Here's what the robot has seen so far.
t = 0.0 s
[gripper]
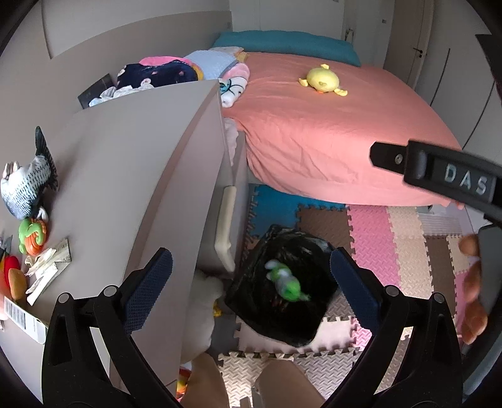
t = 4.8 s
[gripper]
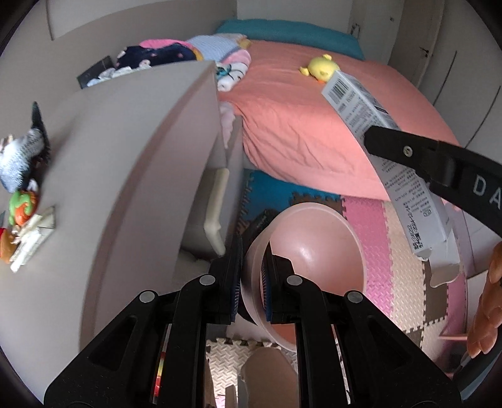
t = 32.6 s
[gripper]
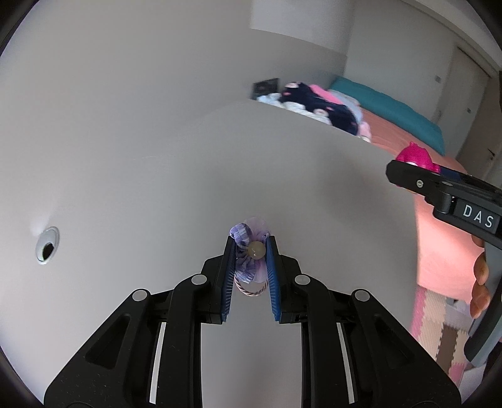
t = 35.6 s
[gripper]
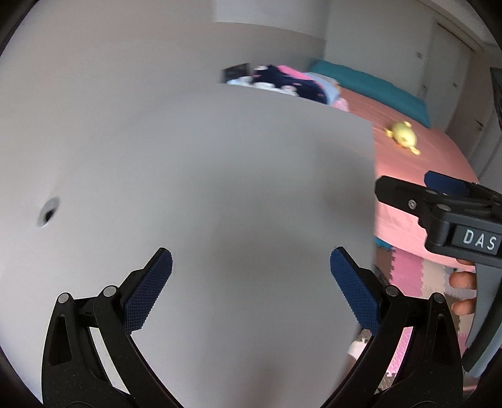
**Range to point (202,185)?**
24.0 cm

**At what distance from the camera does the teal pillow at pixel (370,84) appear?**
139.1 cm

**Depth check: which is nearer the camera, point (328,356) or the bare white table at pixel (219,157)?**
point (328,356)

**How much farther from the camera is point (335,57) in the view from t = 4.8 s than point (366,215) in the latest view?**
92.7 cm

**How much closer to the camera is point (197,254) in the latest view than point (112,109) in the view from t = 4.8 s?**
3.0 cm

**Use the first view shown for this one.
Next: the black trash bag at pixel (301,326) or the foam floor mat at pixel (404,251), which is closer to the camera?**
the black trash bag

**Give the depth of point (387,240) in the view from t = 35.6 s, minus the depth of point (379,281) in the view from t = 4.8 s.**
18.8 cm

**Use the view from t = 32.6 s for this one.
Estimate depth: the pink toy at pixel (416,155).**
11.0 cm

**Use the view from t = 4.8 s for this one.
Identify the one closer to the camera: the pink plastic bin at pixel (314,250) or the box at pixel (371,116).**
the box

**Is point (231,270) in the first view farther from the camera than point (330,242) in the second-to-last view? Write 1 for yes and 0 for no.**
1

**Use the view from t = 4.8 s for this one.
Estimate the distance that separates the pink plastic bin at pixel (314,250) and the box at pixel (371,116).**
10.6 cm

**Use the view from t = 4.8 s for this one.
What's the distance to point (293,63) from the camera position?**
94.9 cm

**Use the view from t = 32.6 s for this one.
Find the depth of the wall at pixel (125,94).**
22.7 cm

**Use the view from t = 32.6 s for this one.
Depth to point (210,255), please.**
19.1 cm

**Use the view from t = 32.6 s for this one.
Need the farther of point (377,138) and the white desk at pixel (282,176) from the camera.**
point (377,138)

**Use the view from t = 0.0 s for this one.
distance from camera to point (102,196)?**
16.2 cm

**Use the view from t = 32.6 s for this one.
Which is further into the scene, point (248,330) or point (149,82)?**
point (149,82)

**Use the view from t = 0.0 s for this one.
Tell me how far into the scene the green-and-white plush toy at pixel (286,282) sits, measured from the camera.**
71.3 cm

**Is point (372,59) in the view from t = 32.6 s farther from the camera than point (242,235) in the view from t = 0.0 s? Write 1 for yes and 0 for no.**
1

